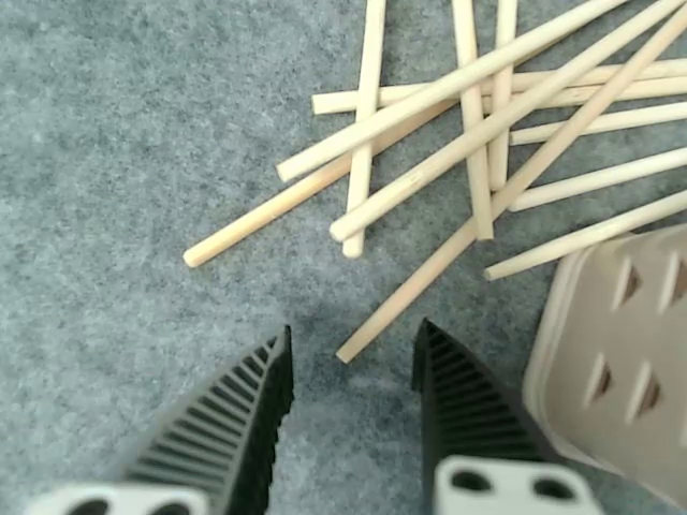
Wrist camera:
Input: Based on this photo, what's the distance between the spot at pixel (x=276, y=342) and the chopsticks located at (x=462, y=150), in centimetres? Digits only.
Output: 6.0
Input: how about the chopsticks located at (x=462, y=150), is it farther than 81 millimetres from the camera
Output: yes
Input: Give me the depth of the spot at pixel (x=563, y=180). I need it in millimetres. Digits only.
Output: 127
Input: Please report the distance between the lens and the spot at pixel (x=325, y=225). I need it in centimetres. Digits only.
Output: 12.3
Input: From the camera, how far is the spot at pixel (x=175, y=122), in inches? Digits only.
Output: 4.8
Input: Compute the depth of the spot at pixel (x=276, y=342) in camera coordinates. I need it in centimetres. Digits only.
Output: 10.6
